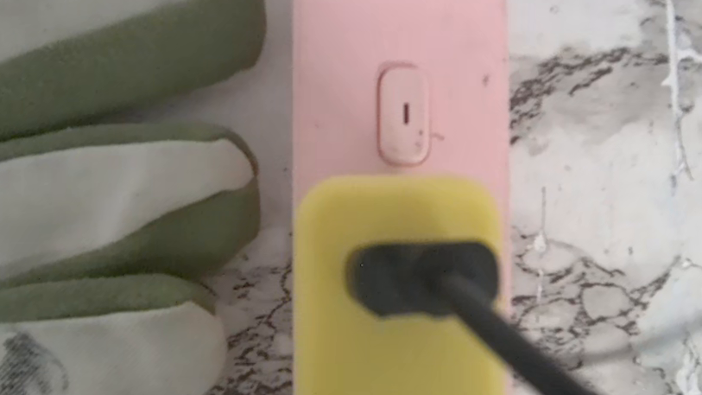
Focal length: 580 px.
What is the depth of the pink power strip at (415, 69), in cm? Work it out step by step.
True span ≈ 4.3 cm
Edge pixels: (294, 69), (507, 69)
Apparent span = 507 − 294 = 213 px
Distance = focal length × true span / apparent span = 580 × 4.3 / 213 = 11.7 cm
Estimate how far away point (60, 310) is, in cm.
12.0
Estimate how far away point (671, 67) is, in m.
0.152
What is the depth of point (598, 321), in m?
0.148
